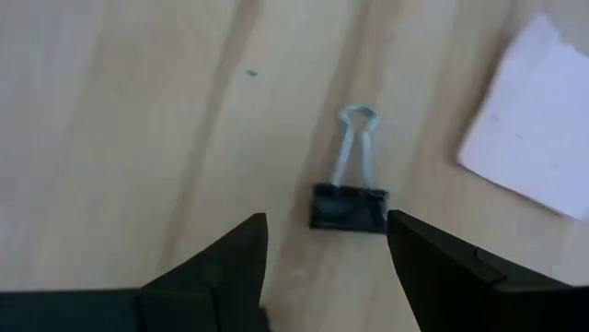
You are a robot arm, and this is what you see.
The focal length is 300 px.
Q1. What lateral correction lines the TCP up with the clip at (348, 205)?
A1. Right by 1.2 cm

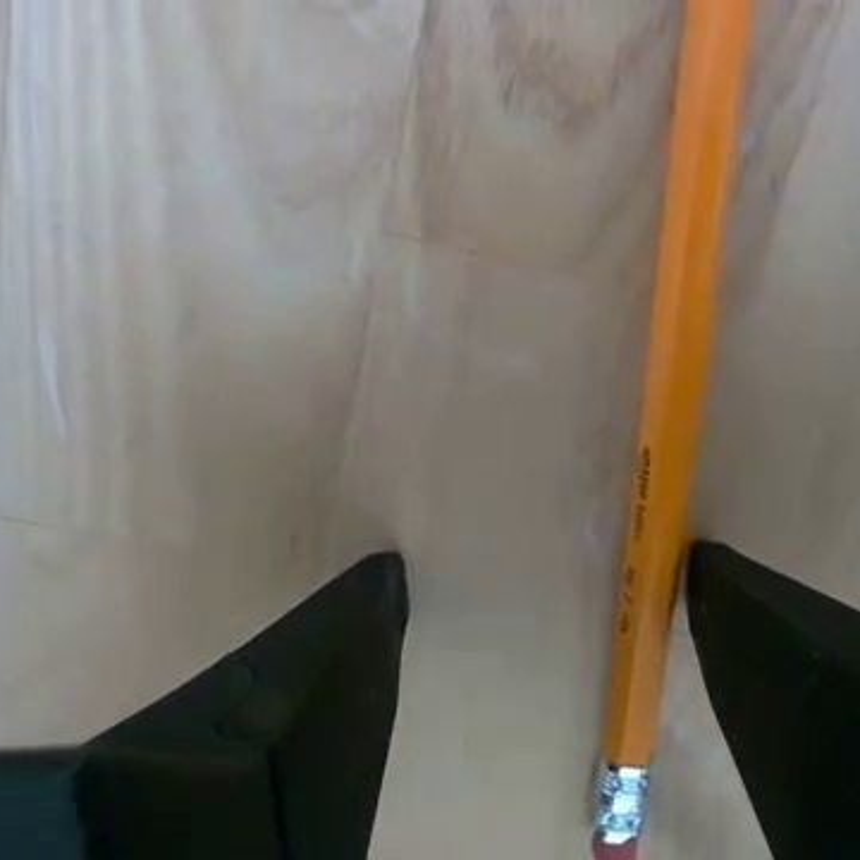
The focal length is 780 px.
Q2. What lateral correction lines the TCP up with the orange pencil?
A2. Right by 1.3 cm

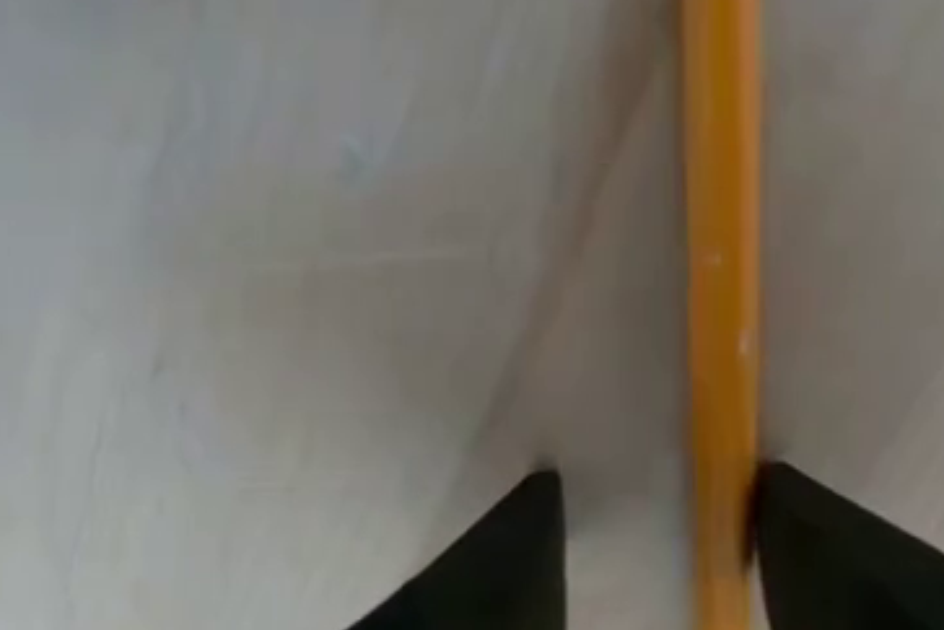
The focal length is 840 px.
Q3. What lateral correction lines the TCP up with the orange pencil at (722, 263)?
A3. Right by 0.3 cm

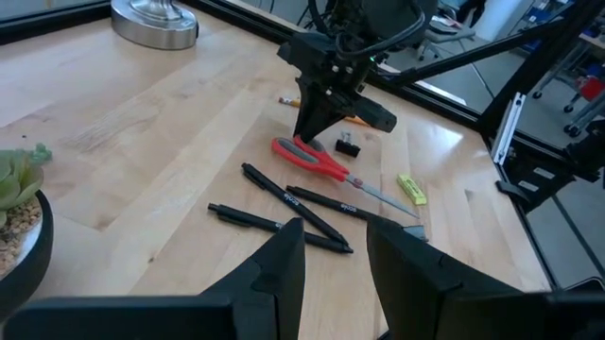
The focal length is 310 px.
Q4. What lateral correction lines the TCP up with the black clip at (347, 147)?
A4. Right by 4.8 cm

